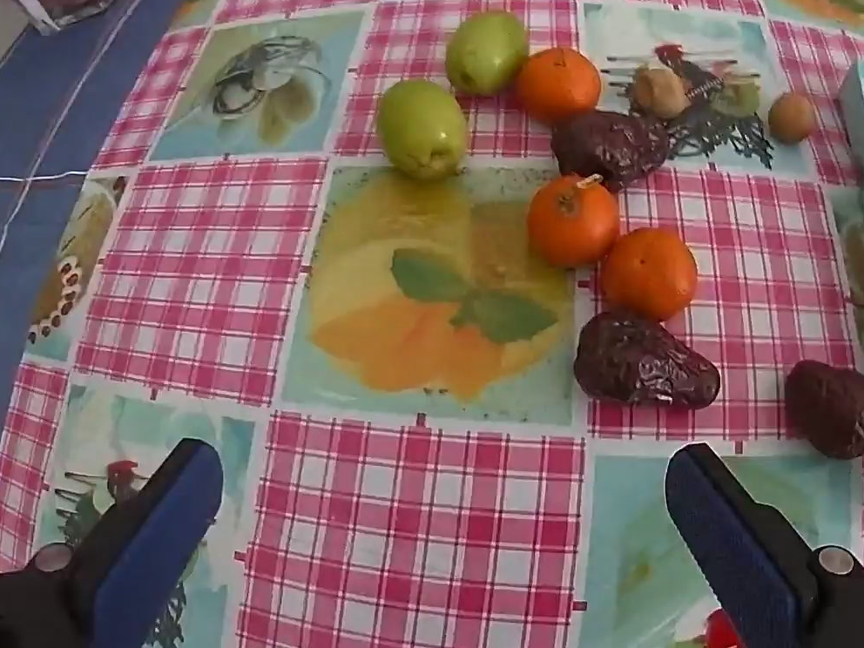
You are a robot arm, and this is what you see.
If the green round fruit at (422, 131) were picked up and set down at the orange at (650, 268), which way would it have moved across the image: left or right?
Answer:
right
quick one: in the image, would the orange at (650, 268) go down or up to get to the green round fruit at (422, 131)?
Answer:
up
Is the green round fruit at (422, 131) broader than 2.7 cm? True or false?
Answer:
true
